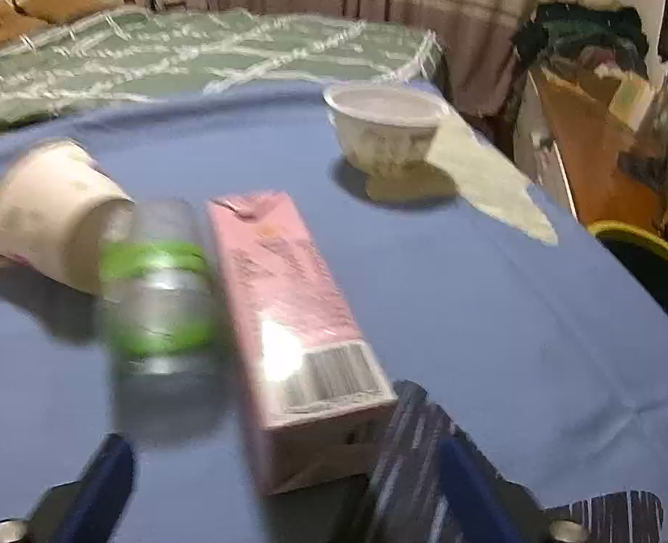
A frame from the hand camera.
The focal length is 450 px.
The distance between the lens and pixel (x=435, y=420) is 17 cm.
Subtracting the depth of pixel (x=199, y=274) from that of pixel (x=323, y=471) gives -2 cm.
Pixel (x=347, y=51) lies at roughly 142 cm from the camera.
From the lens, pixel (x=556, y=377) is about 20 cm away.
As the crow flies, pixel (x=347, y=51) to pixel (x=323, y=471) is 153 cm.
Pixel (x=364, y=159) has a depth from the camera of 32 cm.
